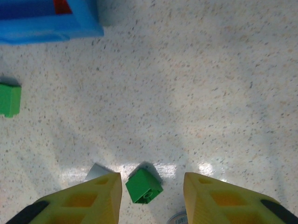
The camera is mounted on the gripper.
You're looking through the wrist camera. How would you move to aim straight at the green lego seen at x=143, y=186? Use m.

I'd say 0.009 metres to the left and 0.109 metres down.

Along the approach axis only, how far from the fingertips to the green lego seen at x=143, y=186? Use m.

Around 0.095 metres to go.

